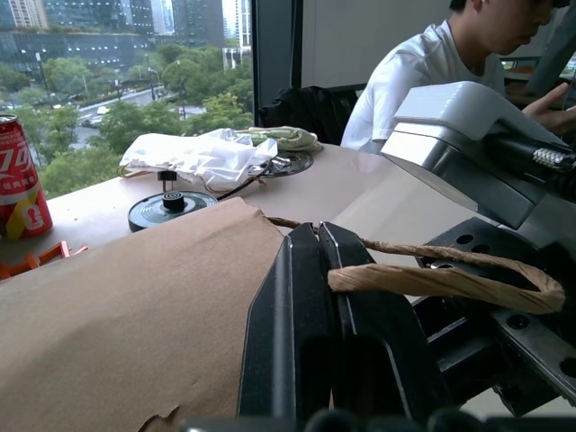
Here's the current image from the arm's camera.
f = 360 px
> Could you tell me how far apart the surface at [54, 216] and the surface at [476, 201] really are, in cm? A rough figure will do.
Approximately 56 cm
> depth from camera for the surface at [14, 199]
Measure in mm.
Approximately 430 mm
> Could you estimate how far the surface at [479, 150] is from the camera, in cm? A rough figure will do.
Approximately 10 cm
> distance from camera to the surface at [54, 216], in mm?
Approximately 504 mm
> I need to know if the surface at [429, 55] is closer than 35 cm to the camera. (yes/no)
No
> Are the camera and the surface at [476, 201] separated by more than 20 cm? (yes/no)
No
